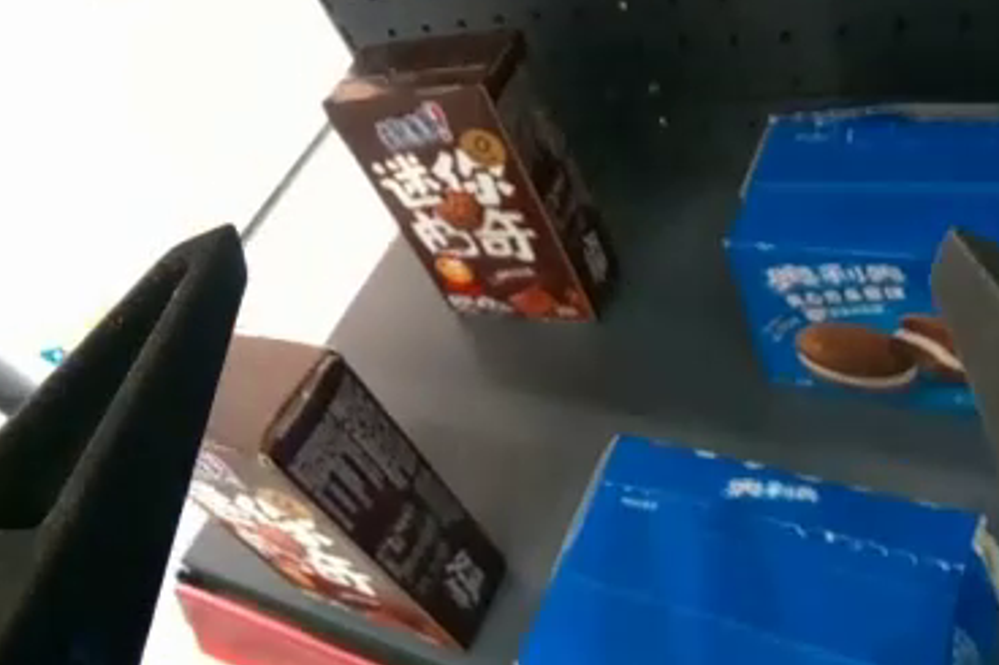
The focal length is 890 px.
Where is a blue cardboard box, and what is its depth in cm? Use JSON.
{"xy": [878, 175], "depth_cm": 31.9}
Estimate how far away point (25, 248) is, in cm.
160.6
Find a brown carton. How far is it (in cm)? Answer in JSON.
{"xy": [438, 115], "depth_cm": 37.6}
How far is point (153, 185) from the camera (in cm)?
178.5
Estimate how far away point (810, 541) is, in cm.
23.8
